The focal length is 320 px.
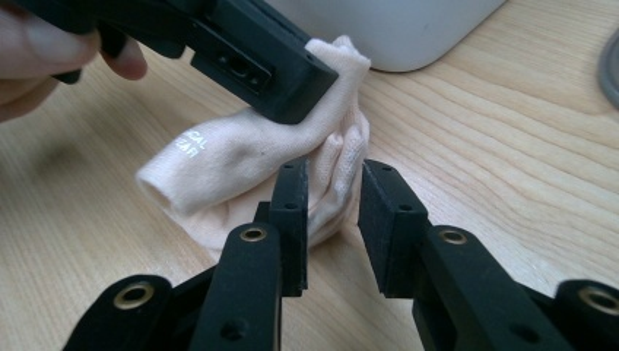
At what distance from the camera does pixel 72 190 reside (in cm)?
15.2

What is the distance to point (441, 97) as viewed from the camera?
15.1 centimetres

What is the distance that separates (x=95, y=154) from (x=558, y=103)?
0.224 metres

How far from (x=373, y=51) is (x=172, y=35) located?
101 millimetres

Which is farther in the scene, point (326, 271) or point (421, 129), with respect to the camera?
point (421, 129)

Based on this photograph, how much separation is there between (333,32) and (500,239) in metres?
0.123

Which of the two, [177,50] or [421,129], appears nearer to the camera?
[177,50]

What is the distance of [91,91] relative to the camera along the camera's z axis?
0.191 metres

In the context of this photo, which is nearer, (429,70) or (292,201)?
(292,201)

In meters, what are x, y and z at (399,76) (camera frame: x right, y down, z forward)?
(0.046, -0.050, 0.162)

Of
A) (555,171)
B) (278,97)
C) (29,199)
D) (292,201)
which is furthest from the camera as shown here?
(29,199)

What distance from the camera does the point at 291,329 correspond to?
0.351 feet

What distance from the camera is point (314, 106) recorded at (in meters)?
0.104

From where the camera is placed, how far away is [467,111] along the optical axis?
0.475 ft

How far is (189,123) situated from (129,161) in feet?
0.113

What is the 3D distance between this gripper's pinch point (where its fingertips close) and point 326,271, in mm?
29

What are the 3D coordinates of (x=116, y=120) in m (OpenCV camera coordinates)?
(-0.107, -0.030, 0.174)

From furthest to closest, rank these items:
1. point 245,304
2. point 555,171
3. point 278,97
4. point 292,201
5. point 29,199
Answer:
point 29,199 → point 555,171 → point 278,97 → point 292,201 → point 245,304

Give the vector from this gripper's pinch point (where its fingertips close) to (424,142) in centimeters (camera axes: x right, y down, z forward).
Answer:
(4.2, -2.1, 2.7)

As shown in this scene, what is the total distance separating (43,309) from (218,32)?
0.126m

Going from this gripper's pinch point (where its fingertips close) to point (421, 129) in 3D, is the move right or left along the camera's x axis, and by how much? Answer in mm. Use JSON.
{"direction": "right", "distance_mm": 42}

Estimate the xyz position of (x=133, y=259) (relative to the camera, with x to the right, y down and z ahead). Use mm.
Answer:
(-72, 34, 129)

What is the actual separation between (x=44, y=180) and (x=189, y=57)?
0.102m

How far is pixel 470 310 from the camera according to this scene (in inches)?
1.80

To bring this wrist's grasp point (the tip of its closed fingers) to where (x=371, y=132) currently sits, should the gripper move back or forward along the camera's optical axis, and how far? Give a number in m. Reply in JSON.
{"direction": "forward", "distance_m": 0.034}

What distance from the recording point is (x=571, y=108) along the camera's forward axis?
0.452 feet

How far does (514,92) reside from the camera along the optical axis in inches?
5.77
